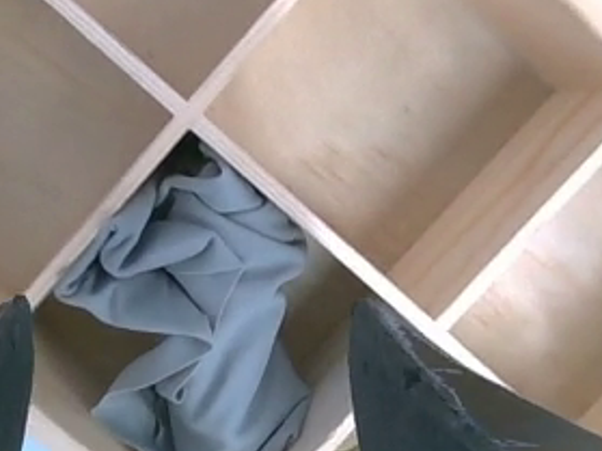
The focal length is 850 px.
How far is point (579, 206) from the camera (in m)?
0.234
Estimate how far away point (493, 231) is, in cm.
19.9
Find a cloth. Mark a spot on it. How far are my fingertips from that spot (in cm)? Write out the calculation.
Where the fingertips would meet: pixel (186, 318), depth ≈ 14.9 cm
Cloth: pixel (193, 266), depth ≈ 20.2 cm
Forward = object depth − fingertip depth = 20.2 − 14.9 = 5.3 cm
Right of the fingertips ≈ 0.1 cm
Down from the fingertips ≈ -0.6 cm
Straight-line distance = √(forward² + right² + down²) = √(5.3² + 0.1² + (-0.6)²) = 5.3 cm
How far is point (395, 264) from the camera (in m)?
0.236
